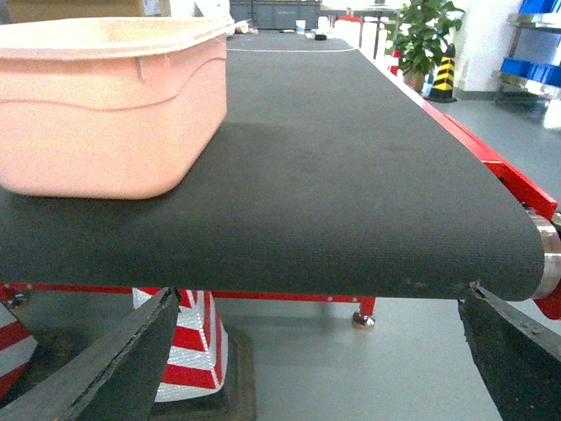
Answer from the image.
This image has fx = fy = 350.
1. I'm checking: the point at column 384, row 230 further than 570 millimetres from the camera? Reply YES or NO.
NO
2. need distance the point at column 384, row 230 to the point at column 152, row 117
In the real scene, the point at column 384, row 230 and the point at column 152, row 117 are separated by 234 millimetres, point to point.
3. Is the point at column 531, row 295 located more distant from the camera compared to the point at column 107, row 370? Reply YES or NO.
YES
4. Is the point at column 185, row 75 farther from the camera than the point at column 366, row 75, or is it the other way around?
Of the two, the point at column 185, row 75 and the point at column 366, row 75, the farther is the point at column 366, row 75.
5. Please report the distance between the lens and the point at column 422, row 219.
The picture puts the point at column 422, row 219 at a depth of 342 millimetres.
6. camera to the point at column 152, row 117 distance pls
The picture puts the point at column 152, row 117 at a depth of 305 millimetres.
